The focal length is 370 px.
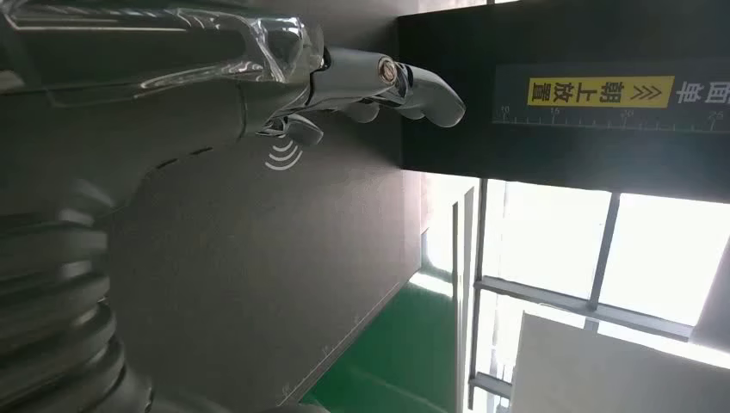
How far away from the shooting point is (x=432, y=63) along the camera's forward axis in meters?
0.31
